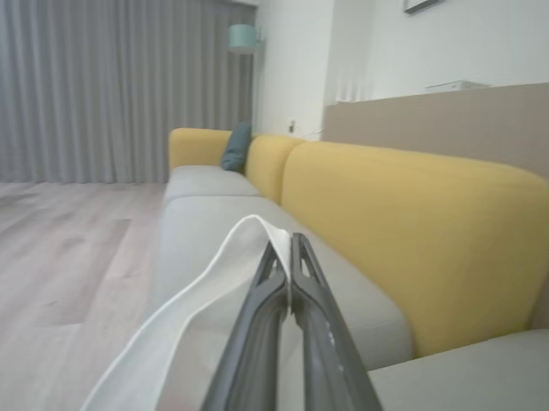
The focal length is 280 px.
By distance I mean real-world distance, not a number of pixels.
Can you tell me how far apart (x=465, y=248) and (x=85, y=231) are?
2045mm

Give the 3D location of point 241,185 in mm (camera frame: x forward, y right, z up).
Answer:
(1756, -205, 122)

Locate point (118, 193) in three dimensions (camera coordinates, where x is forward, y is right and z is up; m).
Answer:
(2.812, -1.531, 0.121)

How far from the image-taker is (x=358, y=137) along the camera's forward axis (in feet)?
4.66

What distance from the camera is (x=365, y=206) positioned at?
84.3 centimetres

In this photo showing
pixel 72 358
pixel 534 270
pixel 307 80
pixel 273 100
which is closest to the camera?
pixel 534 270

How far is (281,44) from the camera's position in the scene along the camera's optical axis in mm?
2522

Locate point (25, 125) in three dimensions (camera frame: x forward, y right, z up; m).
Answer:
(2.894, -2.538, 0.816)

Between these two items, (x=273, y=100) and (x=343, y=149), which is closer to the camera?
(x=343, y=149)

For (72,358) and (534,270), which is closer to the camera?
(534,270)

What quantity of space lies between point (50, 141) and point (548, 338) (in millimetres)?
3941

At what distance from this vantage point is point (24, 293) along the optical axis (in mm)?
1128

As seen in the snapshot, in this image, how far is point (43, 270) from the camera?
130.7cm

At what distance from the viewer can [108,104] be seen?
309.1cm

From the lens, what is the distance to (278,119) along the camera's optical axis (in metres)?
2.59

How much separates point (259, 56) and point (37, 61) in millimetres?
2230

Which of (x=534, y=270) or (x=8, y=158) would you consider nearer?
(x=534, y=270)

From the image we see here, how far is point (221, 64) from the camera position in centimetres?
334.9

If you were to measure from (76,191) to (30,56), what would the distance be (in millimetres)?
1403

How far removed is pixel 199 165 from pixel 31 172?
2.02 metres

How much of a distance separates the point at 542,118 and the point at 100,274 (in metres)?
1.72

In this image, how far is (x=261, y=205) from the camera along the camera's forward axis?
133.1 centimetres

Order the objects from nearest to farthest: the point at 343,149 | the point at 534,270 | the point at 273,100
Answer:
the point at 534,270
the point at 343,149
the point at 273,100
